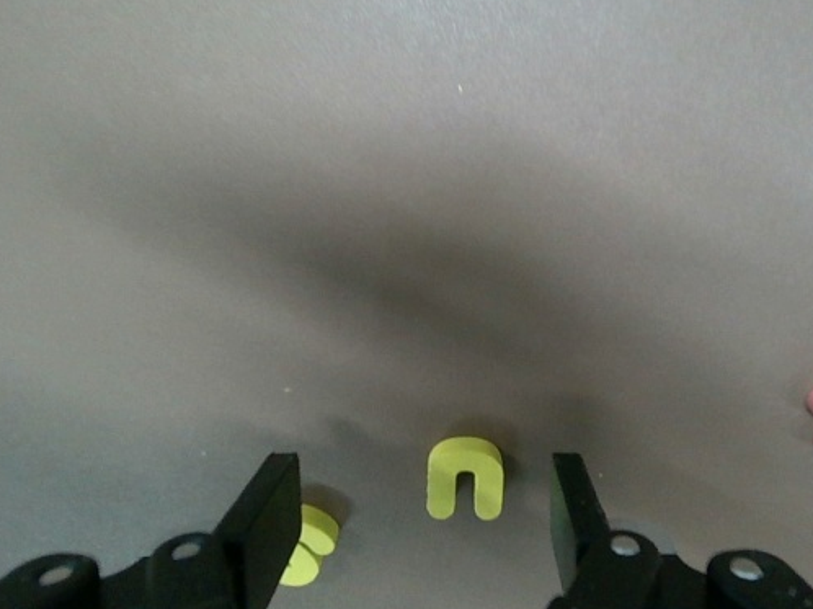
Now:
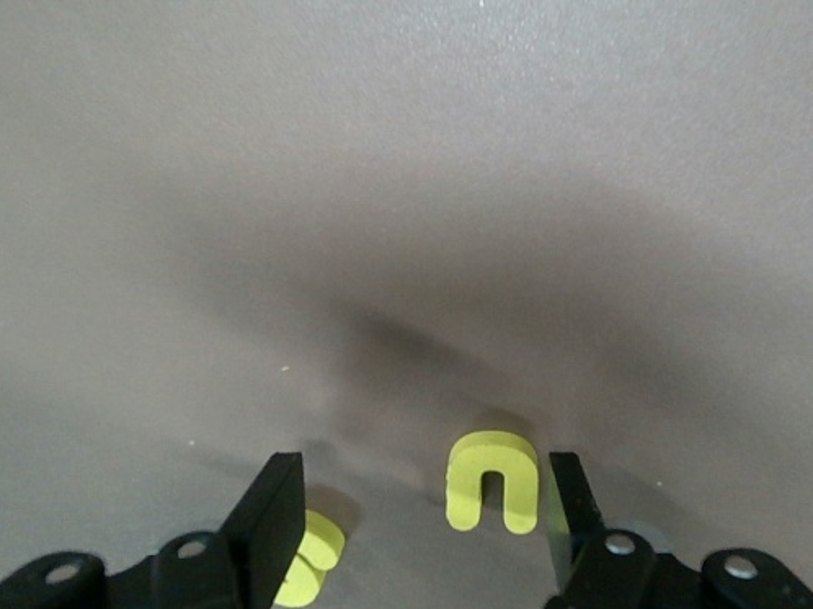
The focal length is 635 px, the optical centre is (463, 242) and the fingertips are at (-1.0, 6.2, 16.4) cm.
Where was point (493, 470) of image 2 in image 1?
[466, 471]
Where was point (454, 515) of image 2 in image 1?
[433, 506]
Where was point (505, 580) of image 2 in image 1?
[476, 558]
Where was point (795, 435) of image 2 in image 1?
[708, 434]
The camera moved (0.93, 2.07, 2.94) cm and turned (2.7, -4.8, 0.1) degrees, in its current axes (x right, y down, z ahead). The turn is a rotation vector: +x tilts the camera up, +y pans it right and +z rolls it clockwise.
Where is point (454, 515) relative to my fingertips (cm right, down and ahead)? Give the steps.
Match in image 1: (433, 506)
Lens distortion: small
With the camera's turn undone = (433, 506) rotated by (-2.7, 4.8, -0.1) degrees = (487, 542)
Disparity in x = 487 − 454 = 33 px
Pixels from centre = 487 − 463 = 24 px
Depth = (focal length × move right − pixels from centre × move ahead) ÷ disparity = (635 × 0.93 − 24 × 2.94) ÷ 33 = (590.55 − 70.56) ÷ 33 = 519.99 ÷ 33 = 15.8 cm
Right of the camera = (x − centre x) × depth ÷ focal length = (454 − 463) × 15.8 ÷ 635 = -0.2 cm
Down from the camera = (y − centre y) × depth ÷ focal length = (515 − 242) × 15.8 ÷ 635 = 6.8 cm
From the fingertips = (right, down, depth) − fingertips = (-0.2, 6.8, 15.8) − (-1.0, 6.2, 16.4) = (0.8, 0.6, -0.6) cm
Between the fingers? yes
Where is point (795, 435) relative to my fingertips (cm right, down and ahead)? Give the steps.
Match in image 1: (708, 434)
Lens distortion: small
With the camera's turn undone = (708, 434) rotated by (-2.7, 4.8, -0.1) degrees = (776, 475)
Disparity in y = 475 − 435 = 40 px
Pixels from centre = 475 − 242 = 233 px
Depth = (focal length × move down − pixels from centre × move ahead) ÷ disparity = (635 × 2.07 − 233 × 2.94) ÷ 40 = (1314.45 − 685.02) ÷ 40 = 629.43 ÷ 40 = 15.7 cm
Right of the camera = (x − centre x) × depth ÷ focal length = (795 − 463) × 15.7 ÷ 635 = 8.2 cm
Down from the camera = (y − centre y) × depth ÷ focal length = (435 − 242) × 15.7 ÷ 635 = 4.8 cm
From the fingertips = (right, down, depth) − fingertips = (8.2, 4.8, 15.7) − (-1.0, 6.2, 16.4) = (9.2, -1.4, -0.7) cm
Between the fingers? no
